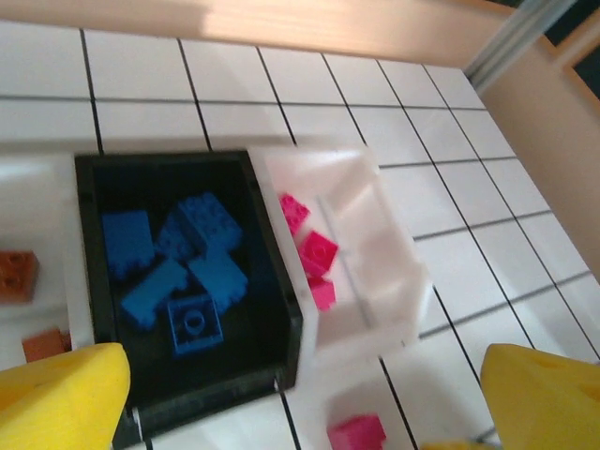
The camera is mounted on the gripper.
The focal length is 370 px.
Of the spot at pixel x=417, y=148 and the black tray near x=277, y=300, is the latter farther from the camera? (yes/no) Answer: No
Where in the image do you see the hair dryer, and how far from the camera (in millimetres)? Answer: I can't see the hair dryer here.
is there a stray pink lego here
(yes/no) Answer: Yes
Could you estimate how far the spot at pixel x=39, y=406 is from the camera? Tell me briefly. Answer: Roughly 64 millimeters from the viewpoint.
